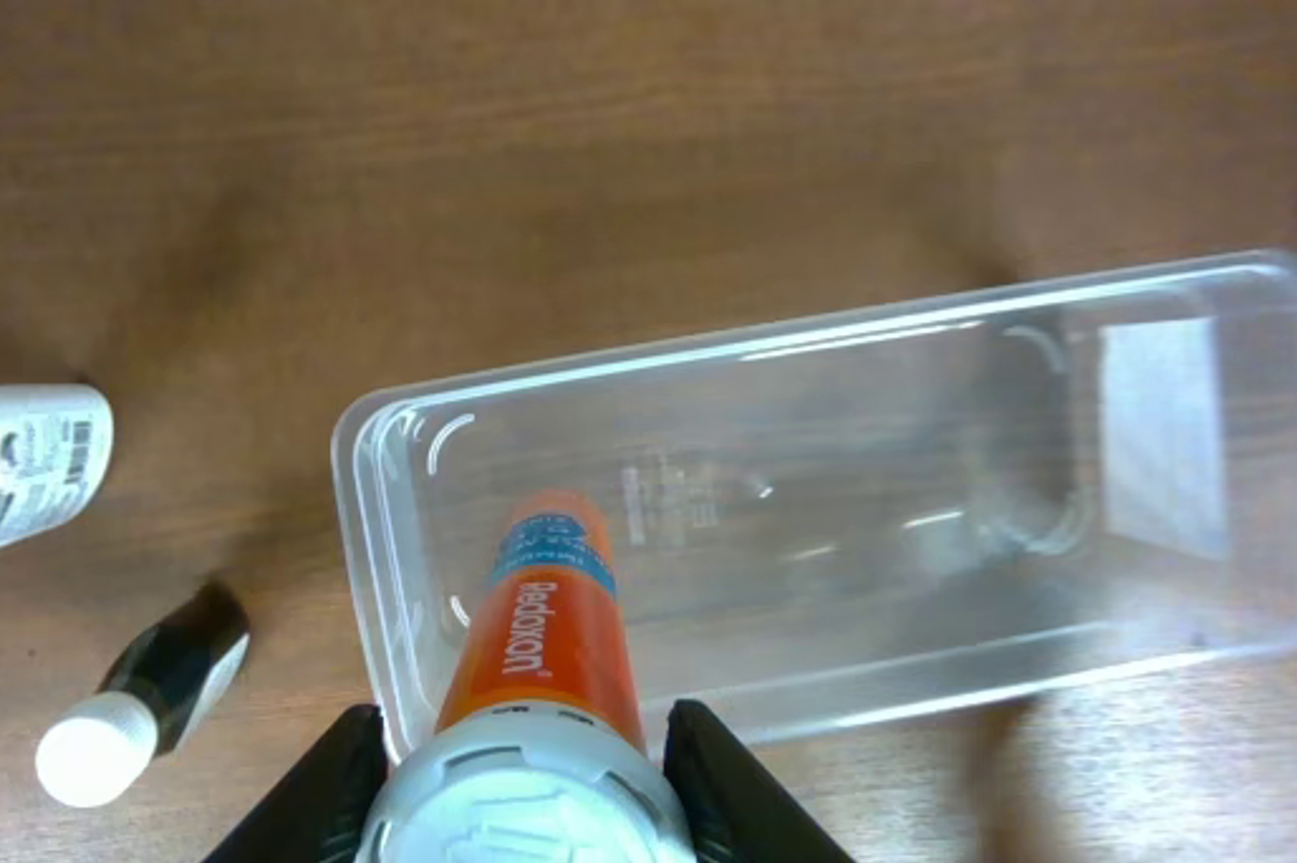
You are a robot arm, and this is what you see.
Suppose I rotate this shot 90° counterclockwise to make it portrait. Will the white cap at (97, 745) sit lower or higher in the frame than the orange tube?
lower

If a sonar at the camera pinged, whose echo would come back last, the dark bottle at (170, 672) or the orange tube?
the dark bottle

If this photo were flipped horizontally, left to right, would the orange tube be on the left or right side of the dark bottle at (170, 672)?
left

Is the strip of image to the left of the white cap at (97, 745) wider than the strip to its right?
no

